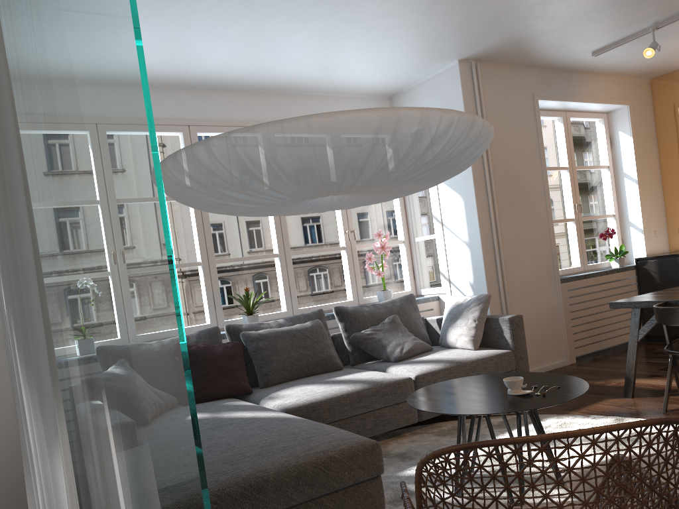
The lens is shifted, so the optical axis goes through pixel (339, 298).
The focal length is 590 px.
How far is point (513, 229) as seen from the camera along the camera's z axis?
5.21m

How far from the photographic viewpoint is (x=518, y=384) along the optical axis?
105 inches

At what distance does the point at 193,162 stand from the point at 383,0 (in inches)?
88.7

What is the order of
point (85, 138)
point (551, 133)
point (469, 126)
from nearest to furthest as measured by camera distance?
point (85, 138) < point (469, 126) < point (551, 133)

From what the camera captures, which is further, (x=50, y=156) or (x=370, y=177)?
(x=370, y=177)

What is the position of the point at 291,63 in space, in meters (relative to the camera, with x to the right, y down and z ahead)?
(-0.37, -1.81, 4.50)

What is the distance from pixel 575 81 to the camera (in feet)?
18.9

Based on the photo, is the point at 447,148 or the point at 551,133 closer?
the point at 447,148

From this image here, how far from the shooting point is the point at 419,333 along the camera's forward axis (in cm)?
487

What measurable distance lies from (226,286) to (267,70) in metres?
50.6

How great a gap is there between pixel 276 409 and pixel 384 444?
78 centimetres

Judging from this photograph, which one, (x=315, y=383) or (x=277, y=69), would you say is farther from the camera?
(x=277, y=69)

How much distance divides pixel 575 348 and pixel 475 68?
2745 millimetres

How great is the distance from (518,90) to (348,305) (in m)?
2.48

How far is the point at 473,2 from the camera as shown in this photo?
3.88 meters

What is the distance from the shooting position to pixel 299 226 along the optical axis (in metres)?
54.3

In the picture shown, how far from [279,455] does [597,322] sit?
440cm

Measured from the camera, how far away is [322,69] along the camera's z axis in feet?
15.5

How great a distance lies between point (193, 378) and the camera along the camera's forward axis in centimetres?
377

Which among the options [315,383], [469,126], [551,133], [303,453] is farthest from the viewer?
[551,133]

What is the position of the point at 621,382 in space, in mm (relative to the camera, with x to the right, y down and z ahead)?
(2197, 656, 4566)

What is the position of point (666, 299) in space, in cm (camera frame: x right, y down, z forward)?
(213, 1, 382)

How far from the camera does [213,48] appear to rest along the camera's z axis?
4.04 m
